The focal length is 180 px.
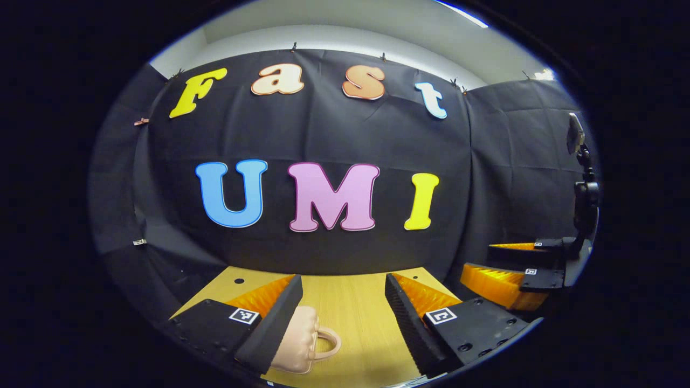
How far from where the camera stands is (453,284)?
756 mm

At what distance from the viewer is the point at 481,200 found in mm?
721

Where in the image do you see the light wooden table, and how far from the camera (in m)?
[356,312], 0.545 m

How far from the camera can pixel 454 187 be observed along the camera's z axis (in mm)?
736

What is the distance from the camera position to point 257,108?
0.609 meters

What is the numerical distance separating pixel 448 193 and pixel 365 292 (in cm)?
67.1

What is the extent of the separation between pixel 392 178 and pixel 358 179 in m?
0.148

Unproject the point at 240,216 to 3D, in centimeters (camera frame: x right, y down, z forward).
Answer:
(-43.5, 9.3, 63.1)

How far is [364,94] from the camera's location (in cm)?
66.7

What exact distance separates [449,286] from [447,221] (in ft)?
1.624

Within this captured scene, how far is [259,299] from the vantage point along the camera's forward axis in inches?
3.42

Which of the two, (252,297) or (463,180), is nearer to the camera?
(252,297)

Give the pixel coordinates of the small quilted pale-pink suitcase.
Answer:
[299,339]

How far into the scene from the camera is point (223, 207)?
2.023ft

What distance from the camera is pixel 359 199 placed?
2.242 ft

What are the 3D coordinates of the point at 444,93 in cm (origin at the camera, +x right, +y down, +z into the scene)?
(58.6, -68.8, 70.3)

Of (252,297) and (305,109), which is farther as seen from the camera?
(305,109)

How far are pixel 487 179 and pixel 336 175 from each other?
813 mm
